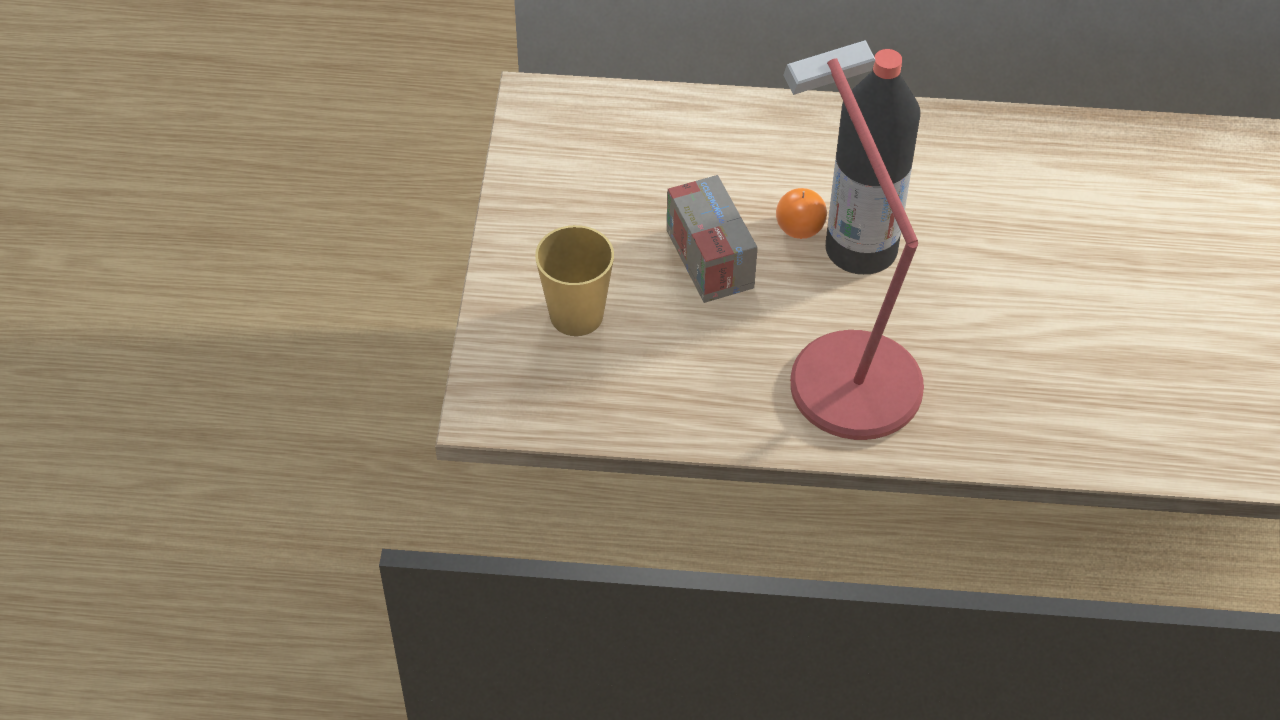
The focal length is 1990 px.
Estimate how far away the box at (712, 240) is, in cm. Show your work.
True size ≈ 14.5 cm
Endpoints: (683, 184), (739, 292)
Size in the image = √((739 − 683)² + (292 − 184)²) = 122 px
Depth = focal length × true size ÷ size in the image = 1990 × 14.5 ÷ 122 = 236.5 cm
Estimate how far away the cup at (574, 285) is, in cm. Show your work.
True size ≈ 12.7 cm
Endpoints: (574, 225), (574, 335)
Size in the image = 335 − 225 = 110 px
Depth = focal length × true size ÷ size in the image = 1990 × 12.7 ÷ 110 = 229.8 cm
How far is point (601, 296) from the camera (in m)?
2.272
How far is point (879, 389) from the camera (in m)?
2.253
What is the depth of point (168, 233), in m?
3.491
